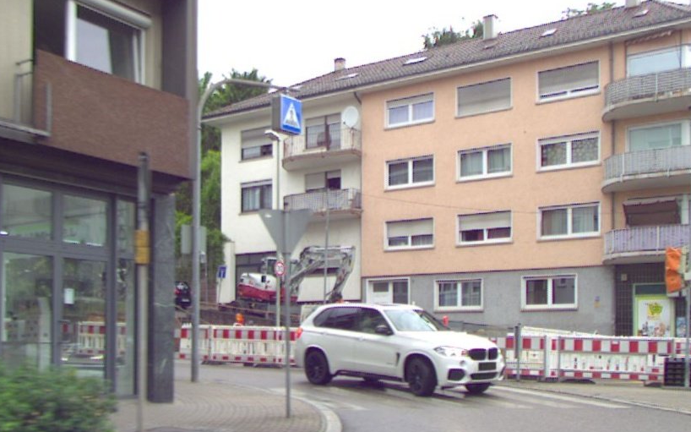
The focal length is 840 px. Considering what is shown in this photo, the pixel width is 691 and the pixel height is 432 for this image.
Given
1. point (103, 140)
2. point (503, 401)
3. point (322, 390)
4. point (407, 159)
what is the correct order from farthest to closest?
point (407, 159) > point (322, 390) > point (503, 401) > point (103, 140)

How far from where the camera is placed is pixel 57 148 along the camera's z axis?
11393 mm

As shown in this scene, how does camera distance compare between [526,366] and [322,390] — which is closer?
[322,390]

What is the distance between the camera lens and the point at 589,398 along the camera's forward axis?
52.6 ft

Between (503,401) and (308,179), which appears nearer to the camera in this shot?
(503,401)

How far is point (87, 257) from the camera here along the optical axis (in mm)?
12238

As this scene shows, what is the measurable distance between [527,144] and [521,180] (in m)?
1.42

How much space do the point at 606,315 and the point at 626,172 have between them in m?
5.45

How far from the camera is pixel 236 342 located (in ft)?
82.8

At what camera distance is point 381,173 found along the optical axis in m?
40.2

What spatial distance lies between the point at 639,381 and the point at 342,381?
7.11 metres

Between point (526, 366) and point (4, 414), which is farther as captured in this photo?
point (526, 366)

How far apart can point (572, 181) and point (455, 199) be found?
4.83 meters

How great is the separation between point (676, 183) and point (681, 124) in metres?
2.20

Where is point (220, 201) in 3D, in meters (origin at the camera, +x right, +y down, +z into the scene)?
(-6.99, -0.75, 46.51)

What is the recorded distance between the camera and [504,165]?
37.5 m

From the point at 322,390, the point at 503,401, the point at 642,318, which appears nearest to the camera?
the point at 503,401

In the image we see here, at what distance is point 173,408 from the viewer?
1185 cm

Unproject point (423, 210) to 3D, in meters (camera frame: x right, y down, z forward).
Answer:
(3.44, -0.19, 38.76)

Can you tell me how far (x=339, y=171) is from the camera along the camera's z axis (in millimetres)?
41958

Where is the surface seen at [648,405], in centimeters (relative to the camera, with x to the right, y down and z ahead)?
(529, 323, 1514)

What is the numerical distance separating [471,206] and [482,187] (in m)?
0.91

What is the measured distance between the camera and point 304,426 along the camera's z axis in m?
10.7
